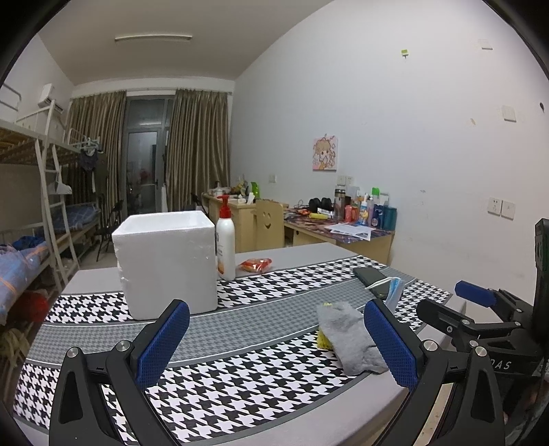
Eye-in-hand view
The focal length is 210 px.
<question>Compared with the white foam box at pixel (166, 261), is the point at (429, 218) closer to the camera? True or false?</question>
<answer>false</answer>
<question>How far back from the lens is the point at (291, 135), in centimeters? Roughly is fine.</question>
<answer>207 centimeters</answer>
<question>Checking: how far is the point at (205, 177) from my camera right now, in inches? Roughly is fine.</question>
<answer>144 inches</answer>
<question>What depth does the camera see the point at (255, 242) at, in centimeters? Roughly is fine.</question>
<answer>165 centimeters</answer>
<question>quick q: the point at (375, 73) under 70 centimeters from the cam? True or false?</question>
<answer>false</answer>
